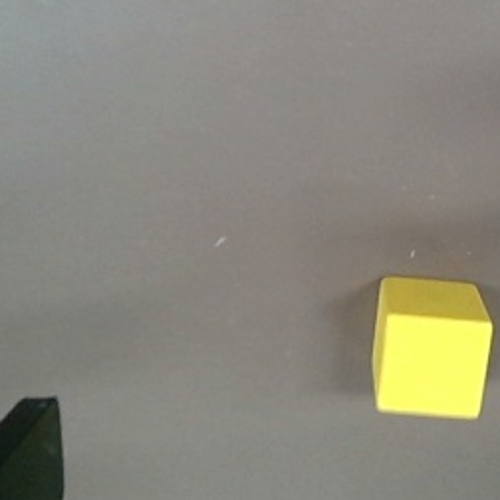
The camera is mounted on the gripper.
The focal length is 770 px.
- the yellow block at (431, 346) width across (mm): 55
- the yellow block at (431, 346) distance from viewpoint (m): 0.356
